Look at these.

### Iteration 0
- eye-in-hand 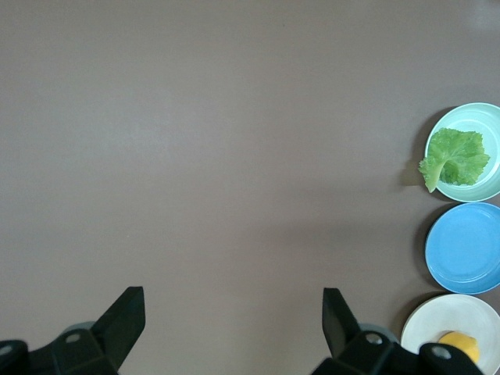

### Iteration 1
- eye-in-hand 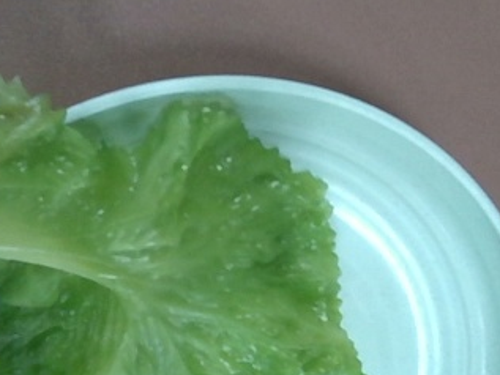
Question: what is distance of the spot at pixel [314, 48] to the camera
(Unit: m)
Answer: 0.186

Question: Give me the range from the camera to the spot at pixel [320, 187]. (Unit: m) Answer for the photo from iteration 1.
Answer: 0.181

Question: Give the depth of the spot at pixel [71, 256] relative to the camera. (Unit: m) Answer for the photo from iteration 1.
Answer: 0.146

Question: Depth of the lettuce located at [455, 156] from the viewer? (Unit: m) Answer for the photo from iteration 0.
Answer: 0.608

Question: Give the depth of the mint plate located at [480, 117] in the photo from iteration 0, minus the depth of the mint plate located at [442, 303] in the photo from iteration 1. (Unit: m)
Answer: 0.414

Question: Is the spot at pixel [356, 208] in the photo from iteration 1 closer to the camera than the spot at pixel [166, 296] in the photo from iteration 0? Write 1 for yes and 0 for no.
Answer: 1

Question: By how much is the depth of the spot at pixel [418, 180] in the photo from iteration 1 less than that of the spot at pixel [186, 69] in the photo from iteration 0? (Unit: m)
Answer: 0.420

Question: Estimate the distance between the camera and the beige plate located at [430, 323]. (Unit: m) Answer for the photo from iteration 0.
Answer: 0.658

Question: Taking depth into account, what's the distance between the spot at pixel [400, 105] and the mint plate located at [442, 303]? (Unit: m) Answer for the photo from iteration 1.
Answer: 0.064

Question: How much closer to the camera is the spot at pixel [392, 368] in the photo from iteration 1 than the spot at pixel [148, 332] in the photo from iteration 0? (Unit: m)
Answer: 0.464

